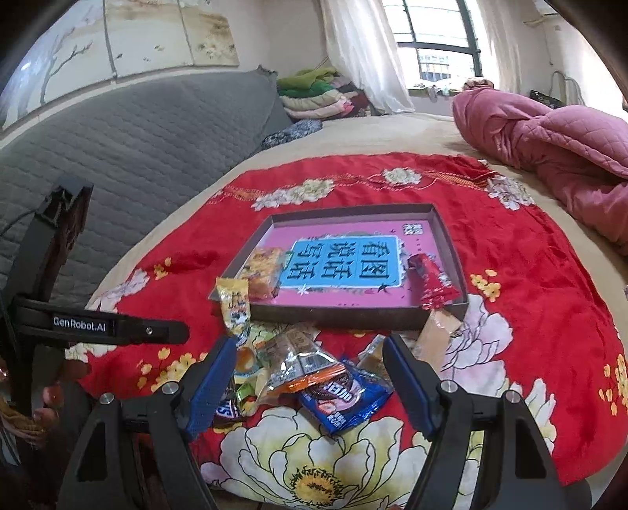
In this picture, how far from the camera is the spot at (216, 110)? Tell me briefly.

Looks like 930 millimeters.

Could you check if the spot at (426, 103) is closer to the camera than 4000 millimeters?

yes

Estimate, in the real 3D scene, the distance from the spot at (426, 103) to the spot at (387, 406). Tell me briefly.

That's roughly 3033 millimeters.

